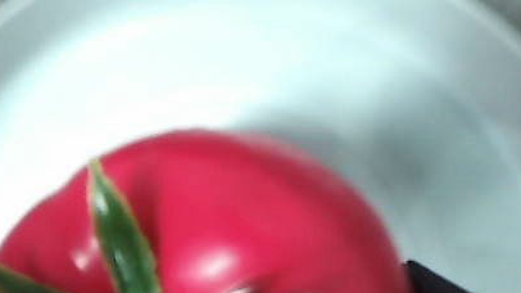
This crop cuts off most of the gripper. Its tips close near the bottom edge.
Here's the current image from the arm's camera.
What would it take, sideways and vertically, for the arm to point at the tomato at [247, 221]? Use inches. 0 in to the right; 1 in up
I want to know the distance between the gripper fingertips and the white plate at [312, 40]. Use inches. around 3 in
Give me the depth of the tomato at [247, 221]. Use inches. around 3 in
